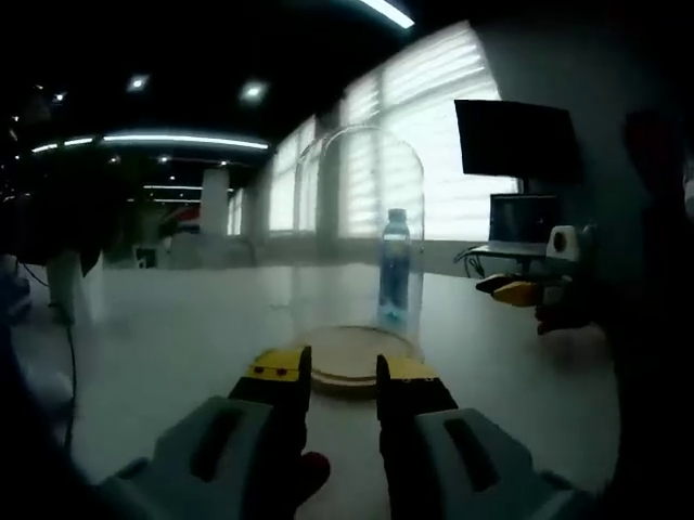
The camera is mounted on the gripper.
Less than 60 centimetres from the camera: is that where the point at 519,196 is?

No

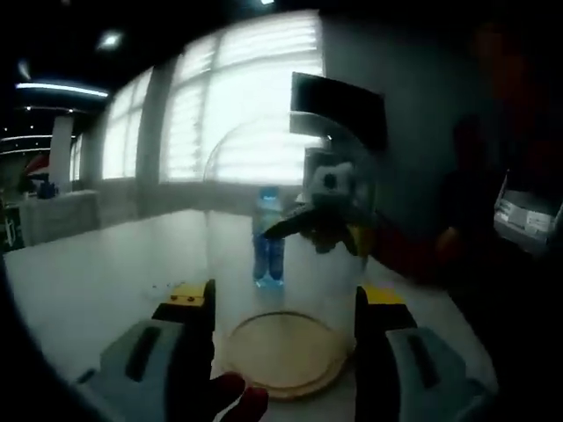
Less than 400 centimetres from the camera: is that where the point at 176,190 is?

Yes

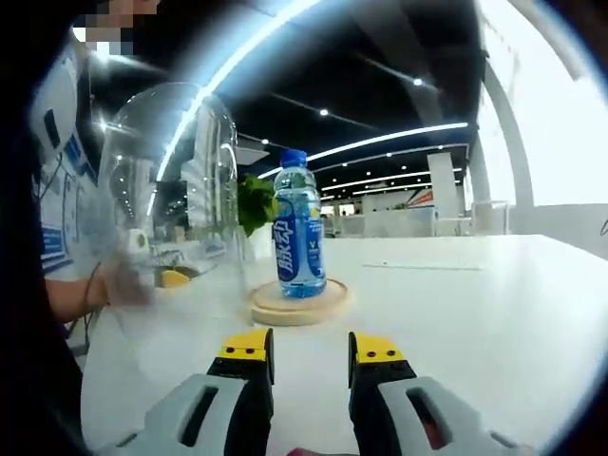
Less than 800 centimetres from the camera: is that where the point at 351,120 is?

Yes

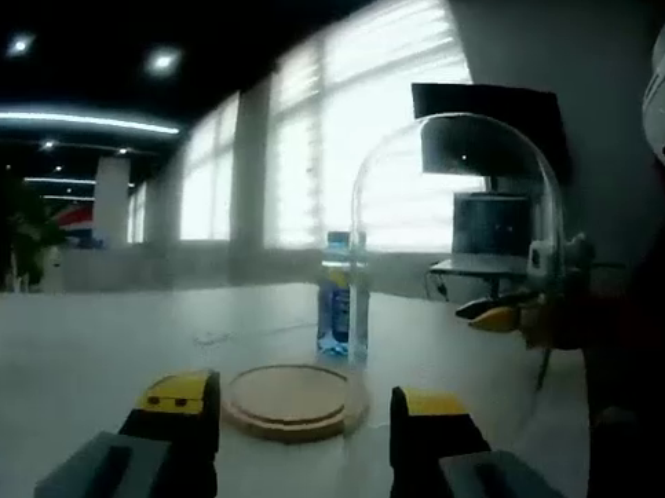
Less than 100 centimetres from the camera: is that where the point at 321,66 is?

No

